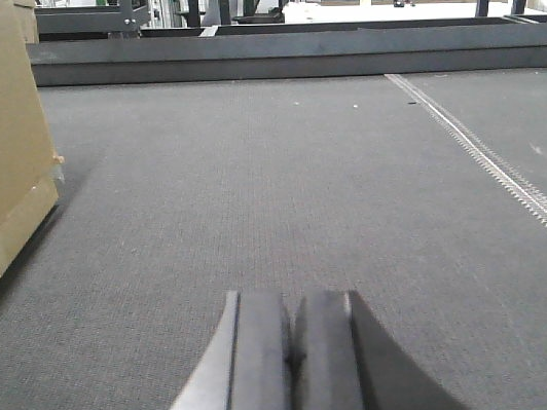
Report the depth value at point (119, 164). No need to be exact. 60 cm
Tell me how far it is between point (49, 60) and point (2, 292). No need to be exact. 64 cm
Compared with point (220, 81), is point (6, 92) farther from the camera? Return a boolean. False
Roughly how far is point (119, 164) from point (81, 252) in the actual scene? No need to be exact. 19 cm
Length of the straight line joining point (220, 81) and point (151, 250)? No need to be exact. 57 cm
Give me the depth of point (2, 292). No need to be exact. 38 cm
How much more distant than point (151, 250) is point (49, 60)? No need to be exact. 48 cm
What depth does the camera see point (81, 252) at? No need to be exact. 43 cm
